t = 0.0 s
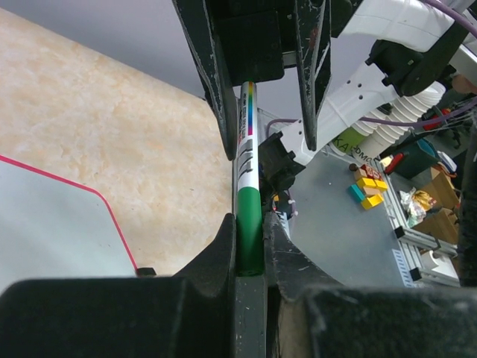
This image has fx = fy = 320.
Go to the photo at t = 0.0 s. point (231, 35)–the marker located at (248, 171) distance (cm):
10.8
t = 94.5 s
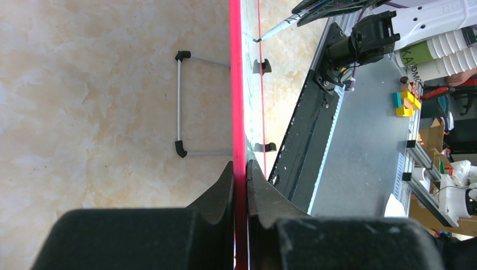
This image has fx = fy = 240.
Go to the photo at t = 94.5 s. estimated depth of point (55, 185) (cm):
25.9
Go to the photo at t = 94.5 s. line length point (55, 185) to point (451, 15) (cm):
64.9
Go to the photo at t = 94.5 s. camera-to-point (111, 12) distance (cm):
31.2
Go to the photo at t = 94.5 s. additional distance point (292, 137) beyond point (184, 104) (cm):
13.5
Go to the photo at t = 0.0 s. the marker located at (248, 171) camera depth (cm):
15.4
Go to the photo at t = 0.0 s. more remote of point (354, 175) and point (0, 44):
point (354, 175)
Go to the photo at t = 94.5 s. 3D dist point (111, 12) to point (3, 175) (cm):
22.2
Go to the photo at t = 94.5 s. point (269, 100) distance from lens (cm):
46.8
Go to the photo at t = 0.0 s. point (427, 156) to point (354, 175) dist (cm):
252.5
